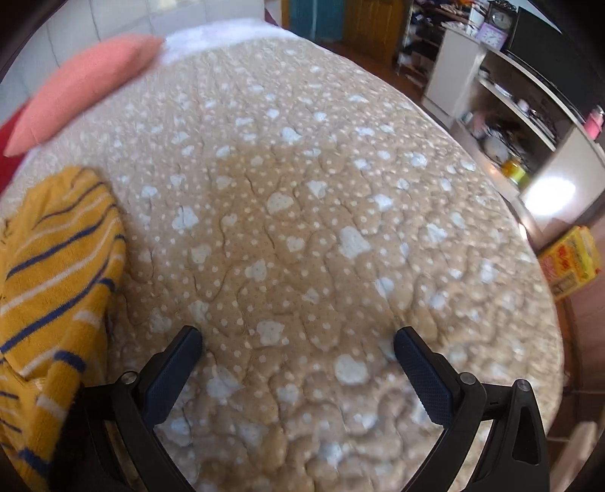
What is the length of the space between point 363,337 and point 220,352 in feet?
0.214

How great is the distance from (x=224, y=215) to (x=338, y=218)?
0.063 meters

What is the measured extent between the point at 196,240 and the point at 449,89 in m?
1.585

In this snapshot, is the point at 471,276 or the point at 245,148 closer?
the point at 471,276

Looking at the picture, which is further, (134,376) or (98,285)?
(98,285)

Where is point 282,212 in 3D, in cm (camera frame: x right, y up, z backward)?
(-0.8, 2.6, -12.4)

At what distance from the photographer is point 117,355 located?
0.295 feet

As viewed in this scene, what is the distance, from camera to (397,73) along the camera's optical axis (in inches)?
56.59

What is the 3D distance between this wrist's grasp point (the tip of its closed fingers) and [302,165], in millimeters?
97

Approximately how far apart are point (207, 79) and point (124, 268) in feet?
0.842

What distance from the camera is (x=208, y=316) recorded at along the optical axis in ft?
0.337

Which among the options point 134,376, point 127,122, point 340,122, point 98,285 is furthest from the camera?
point 127,122

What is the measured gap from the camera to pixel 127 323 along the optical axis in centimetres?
9.8

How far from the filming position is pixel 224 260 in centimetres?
11.4

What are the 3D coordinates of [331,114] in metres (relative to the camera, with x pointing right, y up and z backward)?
(0.028, 0.122, -0.163)

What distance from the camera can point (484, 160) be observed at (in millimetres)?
833

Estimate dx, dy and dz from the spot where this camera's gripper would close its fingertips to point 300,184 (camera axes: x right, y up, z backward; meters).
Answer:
(0.000, 0.081, -0.002)

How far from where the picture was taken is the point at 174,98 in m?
0.195

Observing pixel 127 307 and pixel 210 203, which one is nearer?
pixel 127 307

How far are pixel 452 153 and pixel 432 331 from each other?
15.2 cm

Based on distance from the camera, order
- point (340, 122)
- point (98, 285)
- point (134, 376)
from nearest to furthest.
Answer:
point (134, 376)
point (98, 285)
point (340, 122)

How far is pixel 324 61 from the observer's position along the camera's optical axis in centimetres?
22.7

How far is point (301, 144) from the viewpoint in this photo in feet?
0.478

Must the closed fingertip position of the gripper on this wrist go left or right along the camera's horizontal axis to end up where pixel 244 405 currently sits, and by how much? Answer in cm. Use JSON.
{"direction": "left", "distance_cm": 2.4}

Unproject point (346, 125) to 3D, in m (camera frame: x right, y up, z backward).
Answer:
(0.038, 0.106, -0.156)

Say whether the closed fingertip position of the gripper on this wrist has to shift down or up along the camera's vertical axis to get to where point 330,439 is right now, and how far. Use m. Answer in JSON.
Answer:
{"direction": "down", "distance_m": 0.041}

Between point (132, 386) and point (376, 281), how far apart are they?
0.111 meters
